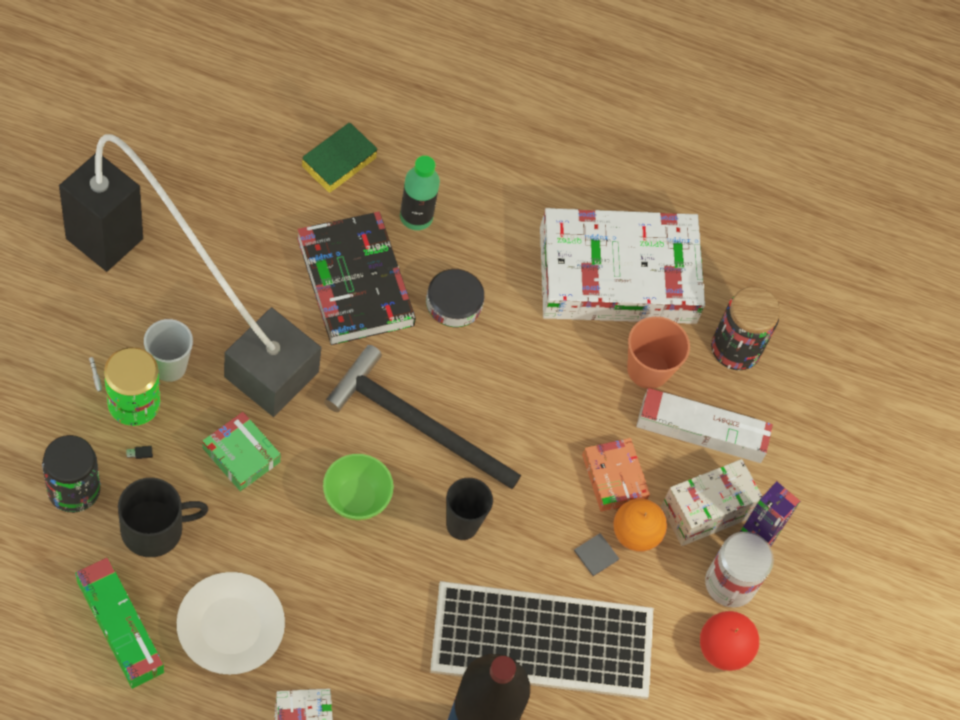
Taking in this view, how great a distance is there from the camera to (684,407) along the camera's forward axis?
9.828 feet

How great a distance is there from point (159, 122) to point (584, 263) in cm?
69.0

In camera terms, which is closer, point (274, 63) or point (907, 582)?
point (907, 582)

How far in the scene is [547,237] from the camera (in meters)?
3.07

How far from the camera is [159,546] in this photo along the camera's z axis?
2810 millimetres

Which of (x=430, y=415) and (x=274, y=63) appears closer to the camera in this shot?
(x=430, y=415)

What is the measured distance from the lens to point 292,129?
125.10 inches

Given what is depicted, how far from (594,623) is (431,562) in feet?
0.80

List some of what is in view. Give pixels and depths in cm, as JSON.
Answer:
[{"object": "box", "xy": [120, 623], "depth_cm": 275.2}]

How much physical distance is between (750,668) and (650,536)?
23.0 cm

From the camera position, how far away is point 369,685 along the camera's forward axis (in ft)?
9.17

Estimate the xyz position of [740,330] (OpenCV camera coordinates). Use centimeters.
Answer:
(37.7, -4.3, 297.5)

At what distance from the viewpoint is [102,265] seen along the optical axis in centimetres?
301.9

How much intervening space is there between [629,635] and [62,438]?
2.700 feet

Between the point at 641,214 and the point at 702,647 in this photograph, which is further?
the point at 641,214

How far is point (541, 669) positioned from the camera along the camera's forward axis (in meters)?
2.81

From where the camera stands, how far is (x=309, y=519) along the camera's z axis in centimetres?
289.3

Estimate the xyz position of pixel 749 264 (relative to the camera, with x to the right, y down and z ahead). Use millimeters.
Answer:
(414, -147, 3163)
